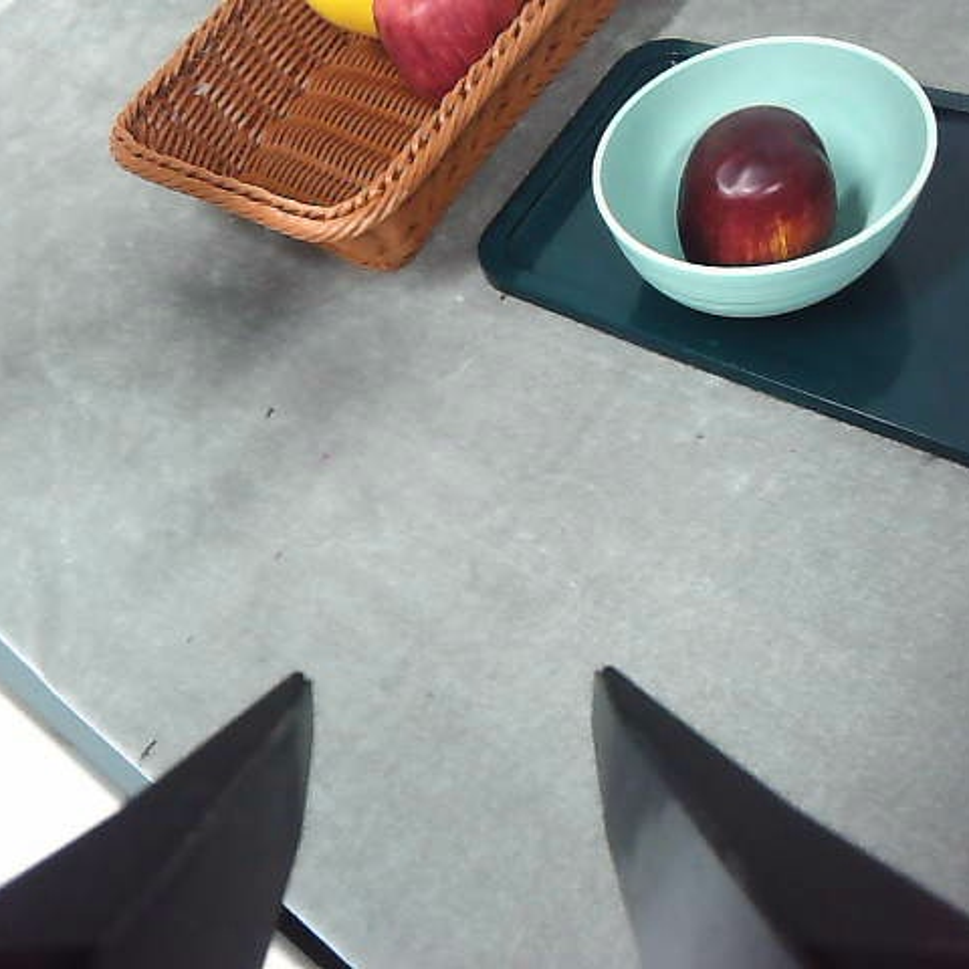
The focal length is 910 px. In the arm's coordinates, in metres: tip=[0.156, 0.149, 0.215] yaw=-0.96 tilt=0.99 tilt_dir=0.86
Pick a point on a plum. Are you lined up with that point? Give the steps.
Plum: pixel (756, 186)
Where the gripper would land if it went straight down: (675, 913)
Error right in the picture ≈ 0.068 m
Error up in the picture ≈ 0.227 m
Picture right, in the arm's axes = (cos(yaw), sin(yaw)) = (cos(-0.96), sin(-0.96)) = (0.574, -0.819)
Picture up, in the arm's axes = (-sin(yaw), cos(yaw)) = (0.819, 0.574)
Move = error right × picture right + error up × picture up = 0.068 × (0.574, -0.819) + 0.227 × (0.819, 0.574) = (0.225, 0.075) m
New position = tip + move = (0.156, 0.149) + (0.225, 0.075) = (0.381, 0.224) m
Length of the move = √(0.225² + 0.075²) = 0.237 m
Lined up (within 0.02 m)? 0.237 ≥ 0.02, so no
